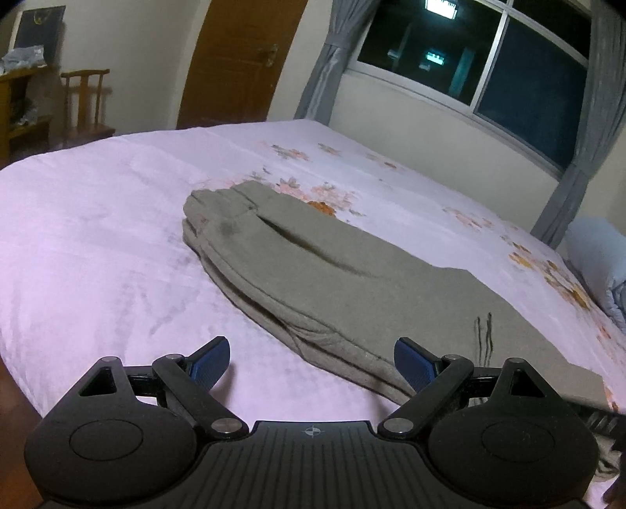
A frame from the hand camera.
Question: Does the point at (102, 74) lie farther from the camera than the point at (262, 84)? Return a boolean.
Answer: False

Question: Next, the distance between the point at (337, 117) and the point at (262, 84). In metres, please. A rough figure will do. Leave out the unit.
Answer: 0.6

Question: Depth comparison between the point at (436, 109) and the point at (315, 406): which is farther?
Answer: point at (436, 109)

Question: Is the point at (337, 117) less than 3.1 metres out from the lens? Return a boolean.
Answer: True

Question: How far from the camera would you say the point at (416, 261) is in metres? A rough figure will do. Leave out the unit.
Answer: 0.4

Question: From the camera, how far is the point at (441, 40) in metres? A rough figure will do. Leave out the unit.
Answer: 1.3

